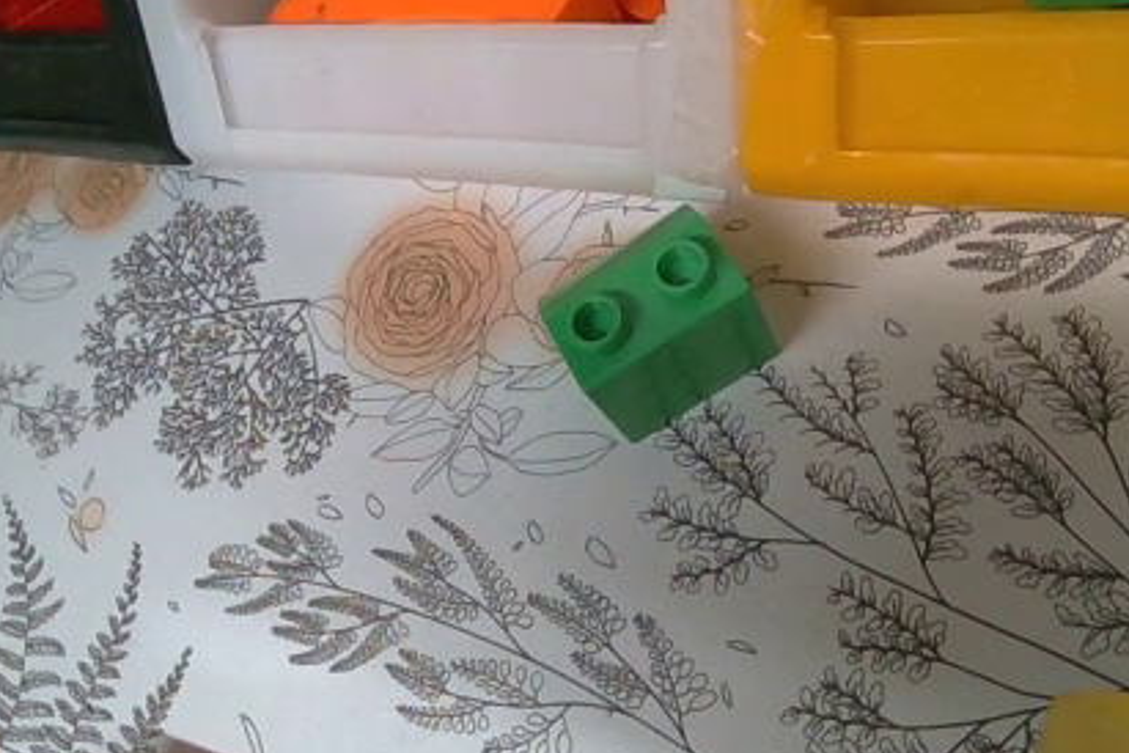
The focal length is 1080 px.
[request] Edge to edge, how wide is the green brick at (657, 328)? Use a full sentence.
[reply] From the image, the width of the green brick at (657, 328) is estimated at 3.1 centimeters.
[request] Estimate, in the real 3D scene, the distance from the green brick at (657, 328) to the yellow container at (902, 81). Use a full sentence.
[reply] The straight-line distance between the green brick at (657, 328) and the yellow container at (902, 81) is 5.2 centimeters.
